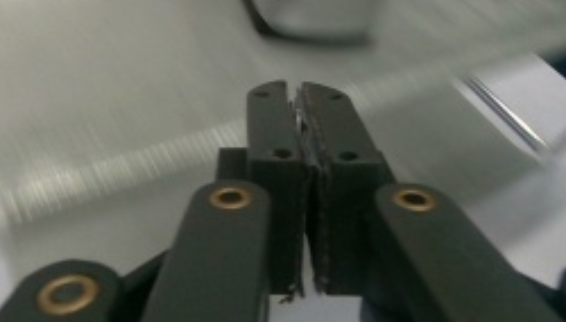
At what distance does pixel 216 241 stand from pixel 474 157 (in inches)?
16.50

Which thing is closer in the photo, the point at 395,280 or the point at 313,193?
the point at 395,280

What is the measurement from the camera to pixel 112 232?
30.8 cm

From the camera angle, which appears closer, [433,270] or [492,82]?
[433,270]

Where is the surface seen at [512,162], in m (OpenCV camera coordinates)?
(0.208, 0.000, 0.454)

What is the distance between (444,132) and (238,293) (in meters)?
0.428

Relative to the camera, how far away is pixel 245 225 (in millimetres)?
70

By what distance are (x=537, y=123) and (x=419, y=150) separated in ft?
0.522

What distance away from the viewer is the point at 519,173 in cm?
44.5

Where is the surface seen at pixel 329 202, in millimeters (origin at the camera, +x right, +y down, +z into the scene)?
(8, 7, 85)

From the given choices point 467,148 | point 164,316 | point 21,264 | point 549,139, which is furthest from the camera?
point 549,139

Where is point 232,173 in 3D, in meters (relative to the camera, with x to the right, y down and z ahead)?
(-0.010, 0.002, 0.094)

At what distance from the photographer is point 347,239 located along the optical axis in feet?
0.284

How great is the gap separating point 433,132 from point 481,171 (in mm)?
52

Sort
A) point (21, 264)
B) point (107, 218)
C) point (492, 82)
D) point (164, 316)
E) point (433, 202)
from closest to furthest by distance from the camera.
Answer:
point (164, 316) → point (433, 202) → point (21, 264) → point (107, 218) → point (492, 82)

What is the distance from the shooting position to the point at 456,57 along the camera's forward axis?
0.201 m

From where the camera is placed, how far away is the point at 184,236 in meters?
0.068

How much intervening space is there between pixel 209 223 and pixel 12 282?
0.255 metres

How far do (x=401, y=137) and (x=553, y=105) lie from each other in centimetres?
21.4

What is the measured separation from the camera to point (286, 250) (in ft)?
0.285

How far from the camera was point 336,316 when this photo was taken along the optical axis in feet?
1.041

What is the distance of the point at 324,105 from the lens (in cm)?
10.4

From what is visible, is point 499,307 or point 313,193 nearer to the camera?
point 499,307
